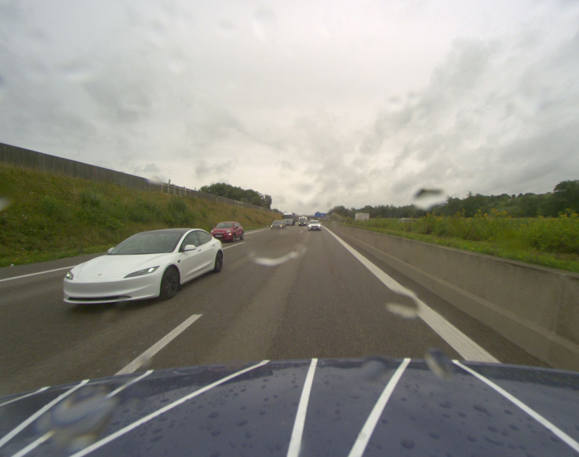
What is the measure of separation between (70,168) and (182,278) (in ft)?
105

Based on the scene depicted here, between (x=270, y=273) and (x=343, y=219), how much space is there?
113 ft

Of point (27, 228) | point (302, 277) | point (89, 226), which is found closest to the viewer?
point (302, 277)

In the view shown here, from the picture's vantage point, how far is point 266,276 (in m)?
8.44

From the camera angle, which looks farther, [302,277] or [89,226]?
[89,226]

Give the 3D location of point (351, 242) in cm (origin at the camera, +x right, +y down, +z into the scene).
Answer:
(426, 92, 1829)

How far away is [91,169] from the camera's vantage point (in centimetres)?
3298

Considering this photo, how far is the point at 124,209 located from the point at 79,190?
14.0 ft

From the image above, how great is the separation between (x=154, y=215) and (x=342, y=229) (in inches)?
803

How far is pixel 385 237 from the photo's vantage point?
32.9 ft

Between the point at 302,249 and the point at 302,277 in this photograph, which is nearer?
the point at 302,277

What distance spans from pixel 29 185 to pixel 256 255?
2104 centimetres

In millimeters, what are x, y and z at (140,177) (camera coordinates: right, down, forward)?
(-21144, -7431, 41697)

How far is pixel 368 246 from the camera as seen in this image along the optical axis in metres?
12.4

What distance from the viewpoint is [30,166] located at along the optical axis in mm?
26546

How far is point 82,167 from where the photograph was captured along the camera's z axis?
104ft

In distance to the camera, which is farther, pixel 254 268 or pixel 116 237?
pixel 116 237

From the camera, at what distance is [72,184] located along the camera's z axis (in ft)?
87.9

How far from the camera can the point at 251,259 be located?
1222cm

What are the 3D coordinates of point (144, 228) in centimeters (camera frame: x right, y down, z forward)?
(-1391, -6, 2825)

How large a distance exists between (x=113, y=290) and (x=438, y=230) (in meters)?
9.38

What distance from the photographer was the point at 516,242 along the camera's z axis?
5.27 meters

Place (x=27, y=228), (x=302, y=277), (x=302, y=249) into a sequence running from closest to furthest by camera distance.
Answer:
(x=302, y=277), (x=302, y=249), (x=27, y=228)
